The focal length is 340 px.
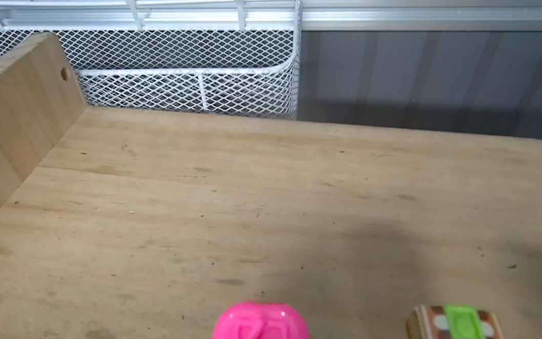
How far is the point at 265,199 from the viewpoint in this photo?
18.1 centimetres

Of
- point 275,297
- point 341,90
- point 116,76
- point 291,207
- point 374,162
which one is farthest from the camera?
point 341,90

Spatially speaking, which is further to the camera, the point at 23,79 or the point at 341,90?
the point at 341,90

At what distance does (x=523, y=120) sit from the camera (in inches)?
15.52

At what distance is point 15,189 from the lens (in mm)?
191

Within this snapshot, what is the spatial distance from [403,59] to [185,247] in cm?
29.8

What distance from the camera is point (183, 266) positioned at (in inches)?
6.09

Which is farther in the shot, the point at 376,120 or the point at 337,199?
the point at 376,120

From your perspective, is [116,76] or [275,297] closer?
[275,297]

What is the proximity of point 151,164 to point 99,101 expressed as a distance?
0.085 meters

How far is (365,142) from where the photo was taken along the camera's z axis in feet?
0.691

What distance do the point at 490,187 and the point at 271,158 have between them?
0.117m

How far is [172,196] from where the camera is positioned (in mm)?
185

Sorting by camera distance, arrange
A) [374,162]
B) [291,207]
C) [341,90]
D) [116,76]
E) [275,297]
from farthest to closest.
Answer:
1. [341,90]
2. [116,76]
3. [374,162]
4. [291,207]
5. [275,297]

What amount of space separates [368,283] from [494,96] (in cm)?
32.5

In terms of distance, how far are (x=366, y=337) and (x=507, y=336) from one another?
0.173ft

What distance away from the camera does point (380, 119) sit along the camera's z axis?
40.7 centimetres

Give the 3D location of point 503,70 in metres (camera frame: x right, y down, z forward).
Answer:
(0.233, -0.092, 0.359)

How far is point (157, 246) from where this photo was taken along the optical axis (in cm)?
16.3

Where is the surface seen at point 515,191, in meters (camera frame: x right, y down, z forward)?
(0.125, 0.011, 0.180)

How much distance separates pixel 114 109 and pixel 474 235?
0.233 metres

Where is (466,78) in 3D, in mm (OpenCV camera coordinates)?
(201, -87, 367)

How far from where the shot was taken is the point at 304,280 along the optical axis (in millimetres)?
148
